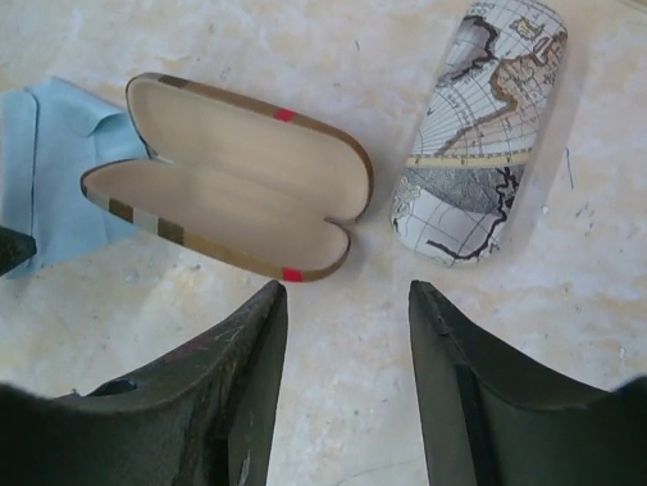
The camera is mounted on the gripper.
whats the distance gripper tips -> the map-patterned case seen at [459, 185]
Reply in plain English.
That's about 12.4 cm.
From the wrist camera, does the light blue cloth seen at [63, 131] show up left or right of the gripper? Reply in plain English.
Confirmed: left.
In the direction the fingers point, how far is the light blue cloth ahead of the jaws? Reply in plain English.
Still 19.2 cm.
